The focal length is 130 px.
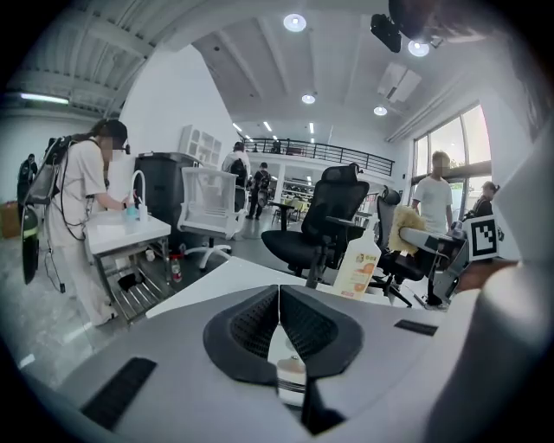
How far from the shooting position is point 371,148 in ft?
14.810

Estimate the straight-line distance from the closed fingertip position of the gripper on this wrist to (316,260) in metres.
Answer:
0.319

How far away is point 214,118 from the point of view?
2411 millimetres

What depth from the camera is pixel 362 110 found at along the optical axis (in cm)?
359.0

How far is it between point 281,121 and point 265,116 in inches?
29.35

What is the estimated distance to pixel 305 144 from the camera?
17.623 feet

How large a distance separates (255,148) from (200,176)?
5.665 m

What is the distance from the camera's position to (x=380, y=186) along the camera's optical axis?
4788 millimetres

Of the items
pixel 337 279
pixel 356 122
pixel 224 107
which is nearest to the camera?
pixel 337 279

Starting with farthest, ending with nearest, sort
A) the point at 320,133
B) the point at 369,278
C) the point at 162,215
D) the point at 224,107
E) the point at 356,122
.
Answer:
the point at 320,133
the point at 356,122
the point at 224,107
the point at 162,215
the point at 369,278

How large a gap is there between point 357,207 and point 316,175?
4954mm

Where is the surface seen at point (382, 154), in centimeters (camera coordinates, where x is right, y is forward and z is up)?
(453.0, 441.8, 284.6)

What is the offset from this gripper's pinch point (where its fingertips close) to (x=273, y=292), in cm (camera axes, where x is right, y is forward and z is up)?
(-1.2, -1.4, -0.4)

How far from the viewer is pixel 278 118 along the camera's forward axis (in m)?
4.762

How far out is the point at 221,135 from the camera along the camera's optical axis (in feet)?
9.172

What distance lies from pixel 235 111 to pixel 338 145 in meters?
4.721

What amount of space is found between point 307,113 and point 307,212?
5418 mm

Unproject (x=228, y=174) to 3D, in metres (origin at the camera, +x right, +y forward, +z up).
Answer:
(-0.354, 0.873, 0.326)

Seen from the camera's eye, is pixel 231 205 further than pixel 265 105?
No

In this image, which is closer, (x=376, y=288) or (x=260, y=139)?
(x=376, y=288)

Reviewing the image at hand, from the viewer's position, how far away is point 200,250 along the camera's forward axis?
1.203 metres

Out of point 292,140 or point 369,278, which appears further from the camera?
point 292,140

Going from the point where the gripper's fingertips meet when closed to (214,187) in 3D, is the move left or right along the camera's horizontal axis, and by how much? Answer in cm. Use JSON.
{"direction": "left", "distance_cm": 49.6}

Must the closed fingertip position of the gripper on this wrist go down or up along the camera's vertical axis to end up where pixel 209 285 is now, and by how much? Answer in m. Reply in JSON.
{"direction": "down", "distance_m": 0.156}

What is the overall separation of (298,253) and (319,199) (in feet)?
2.033

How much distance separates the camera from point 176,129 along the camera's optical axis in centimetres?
173.0

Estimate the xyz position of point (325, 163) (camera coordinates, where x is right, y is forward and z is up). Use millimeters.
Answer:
(2033, 5179, 2407)
